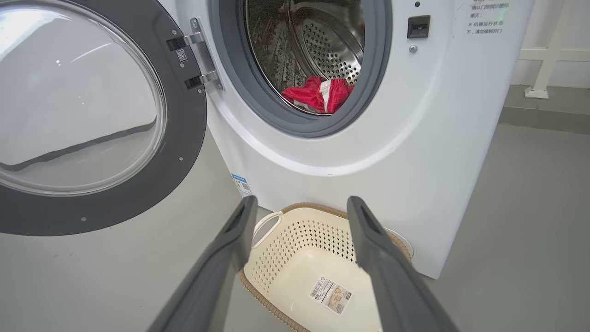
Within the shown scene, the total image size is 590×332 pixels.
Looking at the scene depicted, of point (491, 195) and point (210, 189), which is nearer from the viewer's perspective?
point (491, 195)

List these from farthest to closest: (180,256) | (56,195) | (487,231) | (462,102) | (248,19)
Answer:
1. (180,256)
2. (487,231)
3. (248,19)
4. (56,195)
5. (462,102)

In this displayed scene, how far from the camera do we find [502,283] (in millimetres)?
460

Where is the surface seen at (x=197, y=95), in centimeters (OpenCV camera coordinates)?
(-21.3, -19.6, 49.1)

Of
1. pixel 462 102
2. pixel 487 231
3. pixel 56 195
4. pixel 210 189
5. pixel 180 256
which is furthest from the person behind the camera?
pixel 210 189

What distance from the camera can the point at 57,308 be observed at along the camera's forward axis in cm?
61.5

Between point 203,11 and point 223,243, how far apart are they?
20.20 inches

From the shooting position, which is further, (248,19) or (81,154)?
(248,19)

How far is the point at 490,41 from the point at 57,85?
591 mm

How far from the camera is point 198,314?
58 mm

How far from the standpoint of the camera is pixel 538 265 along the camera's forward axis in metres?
0.469

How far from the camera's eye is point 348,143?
411mm

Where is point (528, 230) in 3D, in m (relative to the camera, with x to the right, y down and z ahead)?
(0.579, 0.112, 0.537)

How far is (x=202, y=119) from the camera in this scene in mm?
517

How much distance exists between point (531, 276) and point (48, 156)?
964 millimetres

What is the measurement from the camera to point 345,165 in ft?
1.455

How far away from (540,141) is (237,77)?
1060mm

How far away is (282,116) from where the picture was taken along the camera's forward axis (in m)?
0.493

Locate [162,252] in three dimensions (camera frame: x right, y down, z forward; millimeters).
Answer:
(-420, 217, 715)

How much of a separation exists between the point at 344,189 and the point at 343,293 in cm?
24.2

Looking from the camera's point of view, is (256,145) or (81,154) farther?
(256,145)

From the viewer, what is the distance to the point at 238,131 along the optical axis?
565 mm

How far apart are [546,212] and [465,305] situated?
38.1cm
